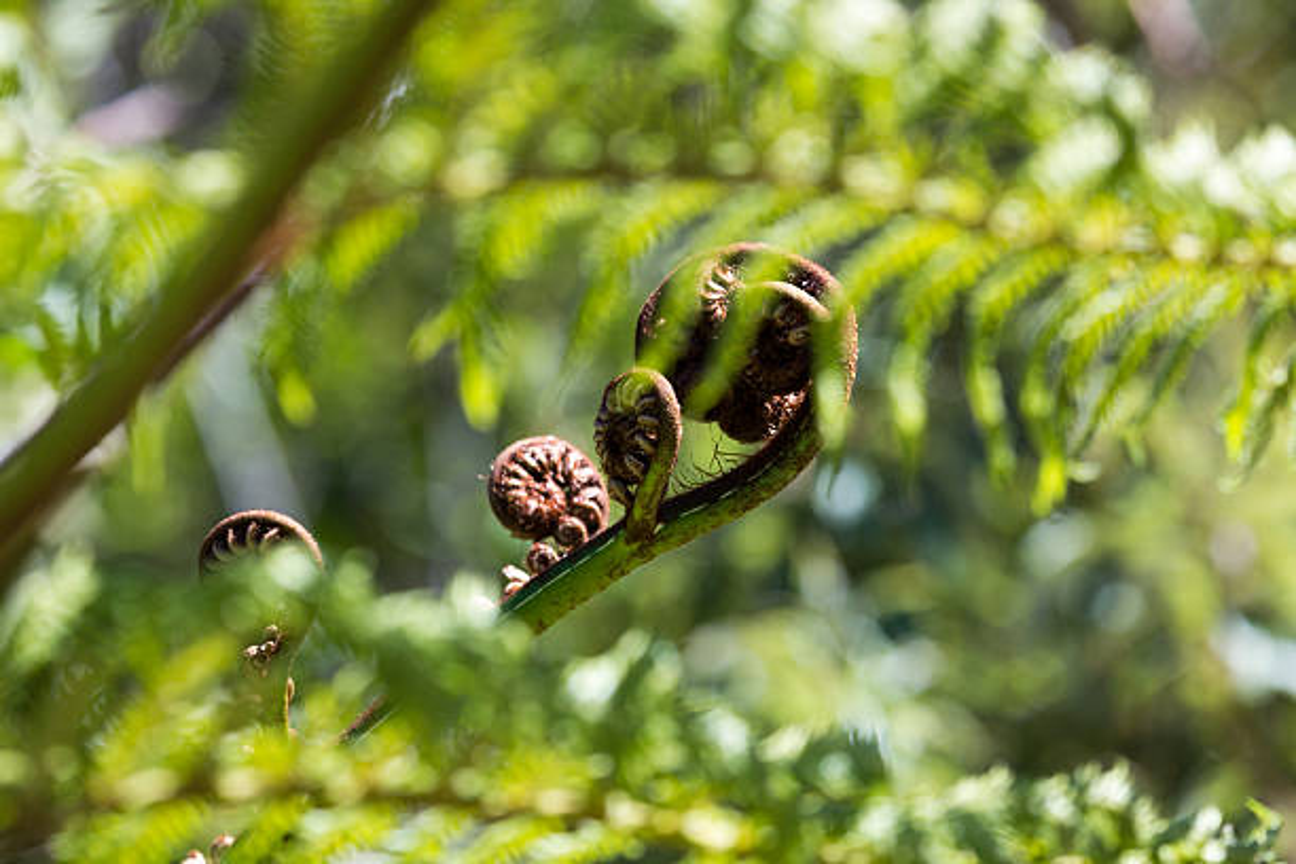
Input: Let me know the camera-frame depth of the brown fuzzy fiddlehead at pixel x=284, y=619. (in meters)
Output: about 0.714 m
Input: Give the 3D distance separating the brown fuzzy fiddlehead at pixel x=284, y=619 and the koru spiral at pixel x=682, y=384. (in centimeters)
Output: about 15.8 cm
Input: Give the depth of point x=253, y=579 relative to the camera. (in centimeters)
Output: about 69.0 cm
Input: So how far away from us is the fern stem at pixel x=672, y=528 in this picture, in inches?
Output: about 29.9 in
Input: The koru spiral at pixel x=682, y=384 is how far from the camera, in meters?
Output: about 0.798 m
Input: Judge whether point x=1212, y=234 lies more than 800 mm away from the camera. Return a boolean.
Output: true
